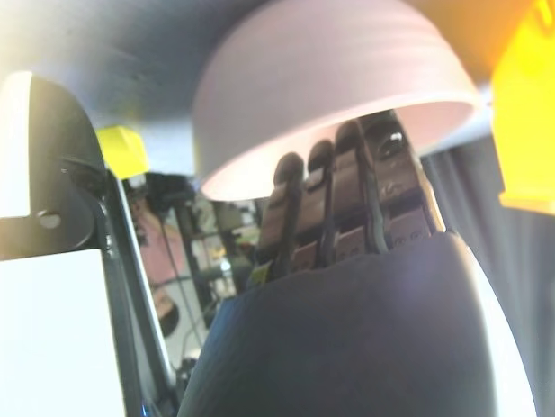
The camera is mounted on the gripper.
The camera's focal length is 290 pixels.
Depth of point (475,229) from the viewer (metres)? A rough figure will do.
0.82 metres
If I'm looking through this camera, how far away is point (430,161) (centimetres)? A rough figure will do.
84 centimetres
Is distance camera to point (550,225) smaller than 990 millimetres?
yep
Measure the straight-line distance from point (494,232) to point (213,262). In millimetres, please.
2398 millimetres
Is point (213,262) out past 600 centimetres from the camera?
nope
